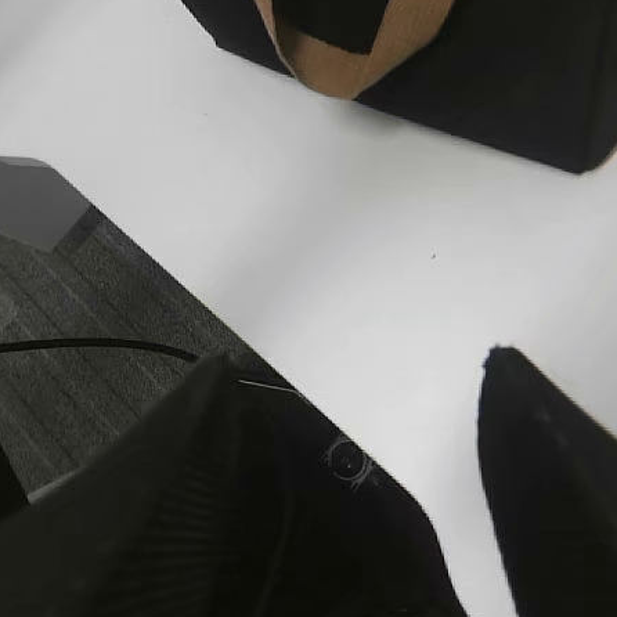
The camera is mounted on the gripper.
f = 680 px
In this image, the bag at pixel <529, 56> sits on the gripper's right.
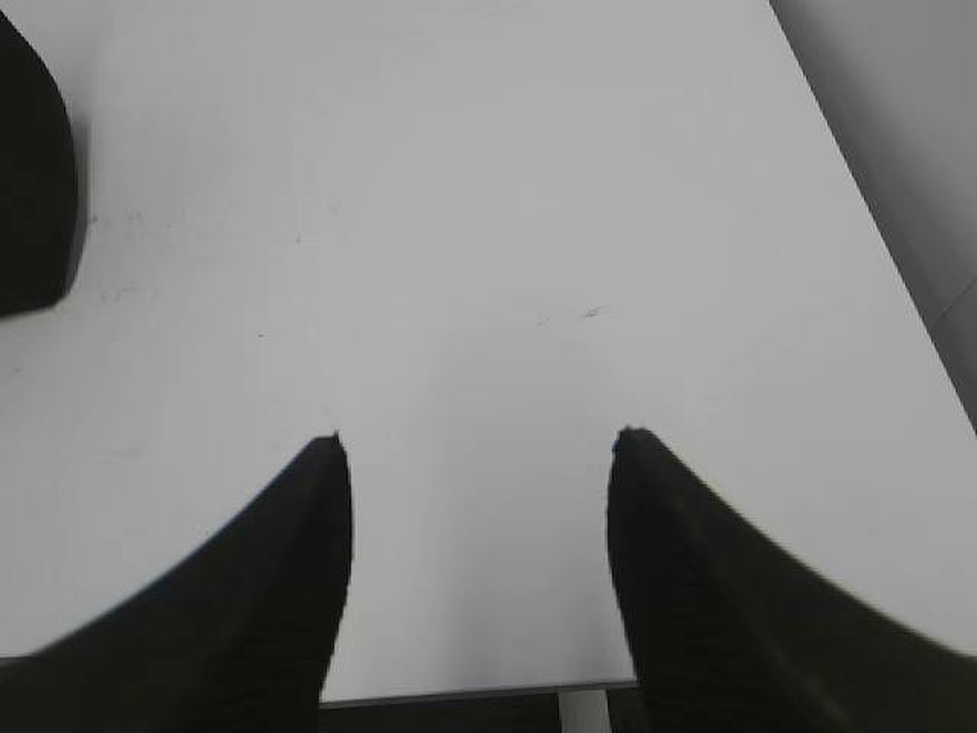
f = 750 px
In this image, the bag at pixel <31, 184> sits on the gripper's left.
